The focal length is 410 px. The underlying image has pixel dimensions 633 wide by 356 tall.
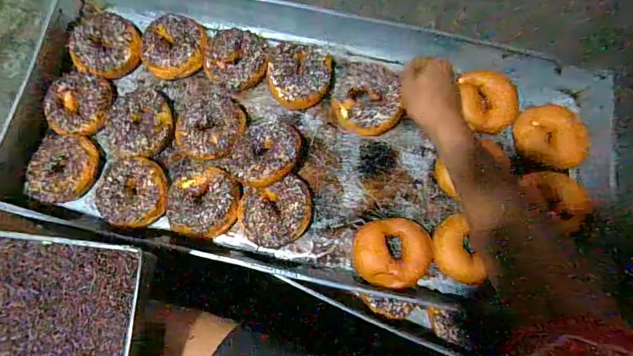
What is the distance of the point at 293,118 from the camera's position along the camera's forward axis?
0.610 metres

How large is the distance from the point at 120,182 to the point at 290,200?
0.235 metres

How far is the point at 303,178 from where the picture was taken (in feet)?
1.910

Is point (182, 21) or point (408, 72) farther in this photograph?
point (182, 21)

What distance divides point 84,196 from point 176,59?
23.9 centimetres

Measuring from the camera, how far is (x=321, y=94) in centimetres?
60.2

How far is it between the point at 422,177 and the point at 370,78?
6.48 inches

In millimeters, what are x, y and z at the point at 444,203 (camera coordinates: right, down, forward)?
(181, 36, 591)

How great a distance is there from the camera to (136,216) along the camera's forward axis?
532 millimetres

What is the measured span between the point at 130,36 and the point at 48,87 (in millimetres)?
143

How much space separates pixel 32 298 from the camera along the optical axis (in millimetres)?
423

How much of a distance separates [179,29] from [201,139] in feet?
0.604

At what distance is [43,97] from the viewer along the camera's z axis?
23.04 inches

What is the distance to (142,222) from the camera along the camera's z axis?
53.5cm

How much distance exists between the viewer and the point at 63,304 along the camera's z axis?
1.391 feet

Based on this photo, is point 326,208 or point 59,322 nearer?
point 59,322

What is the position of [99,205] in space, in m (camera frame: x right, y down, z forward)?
(-0.296, 0.038, 0.535)

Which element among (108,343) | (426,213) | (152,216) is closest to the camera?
(108,343)

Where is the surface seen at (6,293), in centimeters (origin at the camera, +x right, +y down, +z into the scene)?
(-33.8, 12.6, 42.4)

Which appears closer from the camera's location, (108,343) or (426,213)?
(108,343)

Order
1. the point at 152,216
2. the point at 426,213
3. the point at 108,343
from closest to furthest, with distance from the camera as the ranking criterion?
the point at 108,343 < the point at 152,216 < the point at 426,213

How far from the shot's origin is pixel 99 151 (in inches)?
22.41

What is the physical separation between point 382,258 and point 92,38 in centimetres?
53.5
